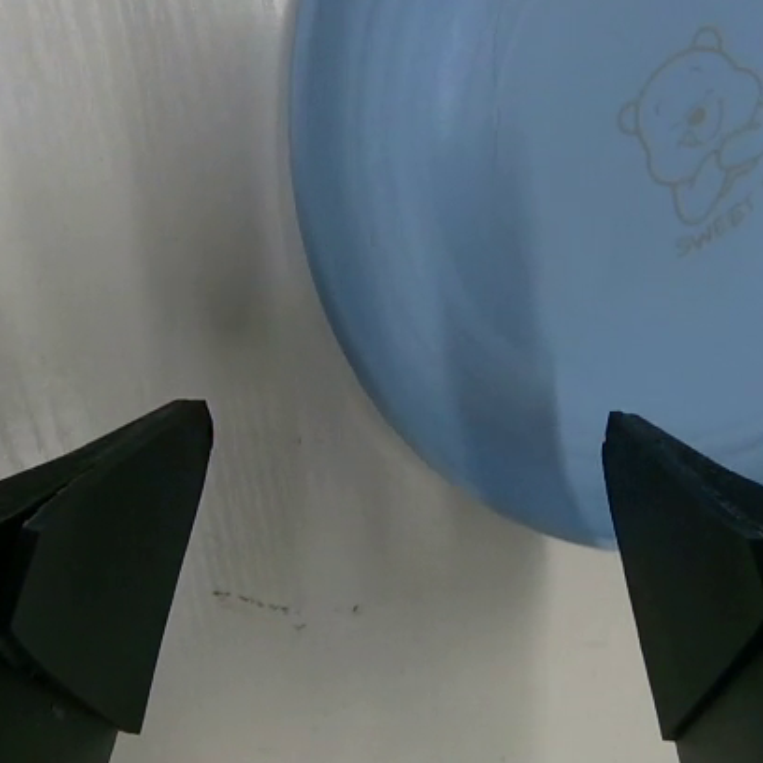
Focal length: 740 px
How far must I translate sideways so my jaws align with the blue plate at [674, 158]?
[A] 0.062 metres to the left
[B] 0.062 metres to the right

B

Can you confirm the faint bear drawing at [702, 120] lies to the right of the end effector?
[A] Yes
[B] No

A

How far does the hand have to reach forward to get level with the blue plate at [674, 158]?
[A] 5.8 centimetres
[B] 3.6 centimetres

A

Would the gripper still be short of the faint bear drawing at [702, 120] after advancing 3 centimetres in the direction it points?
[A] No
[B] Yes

B

